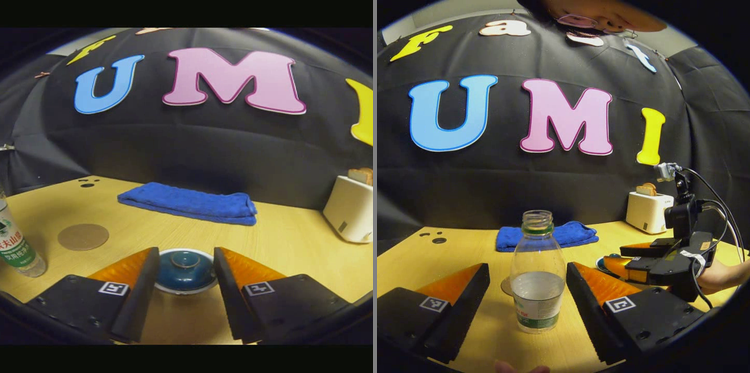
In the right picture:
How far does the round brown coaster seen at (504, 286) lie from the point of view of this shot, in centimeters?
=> Around 28.4 cm.
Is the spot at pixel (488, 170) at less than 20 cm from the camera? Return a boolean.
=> false
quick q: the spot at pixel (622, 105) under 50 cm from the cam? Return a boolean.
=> false
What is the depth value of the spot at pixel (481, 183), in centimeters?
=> 51.1 cm.
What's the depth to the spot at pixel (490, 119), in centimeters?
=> Roughly 46.3 cm from the viewpoint.
